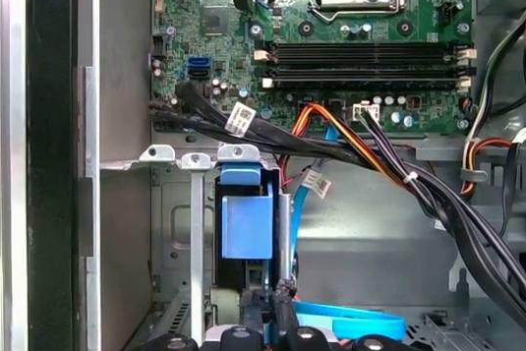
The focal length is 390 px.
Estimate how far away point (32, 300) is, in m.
0.15
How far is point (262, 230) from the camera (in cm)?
16.4
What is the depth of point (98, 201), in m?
0.16
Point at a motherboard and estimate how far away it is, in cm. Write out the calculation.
Position in the image: (284, 12)
Endpoints: (152, 24), (471, 24)
Apparent span = 471 - 152 = 319 px
Physical span ≈ 24.5 cm
Depth = focal length * physical span / apparent span = 390 * 24.5 / 319 = 30.0 cm
